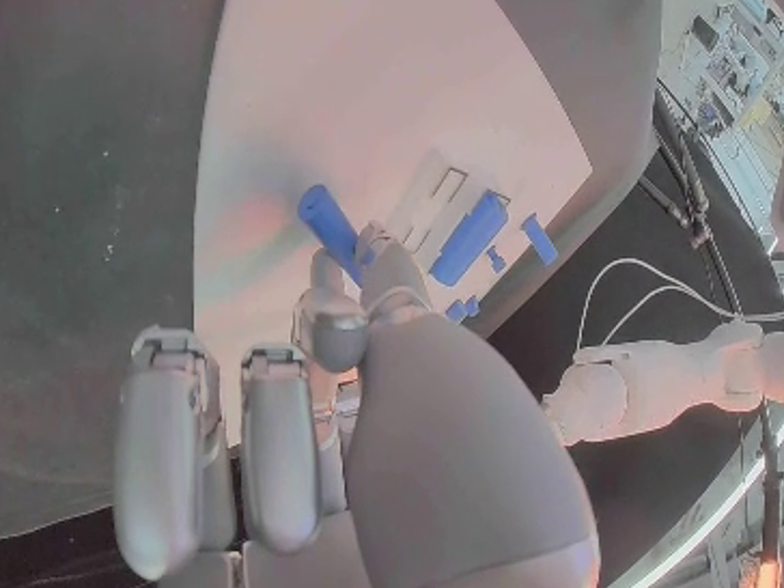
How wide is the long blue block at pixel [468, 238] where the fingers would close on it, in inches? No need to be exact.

I'd say 1 inch.

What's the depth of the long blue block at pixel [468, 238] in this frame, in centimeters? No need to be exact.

About 18 centimeters.

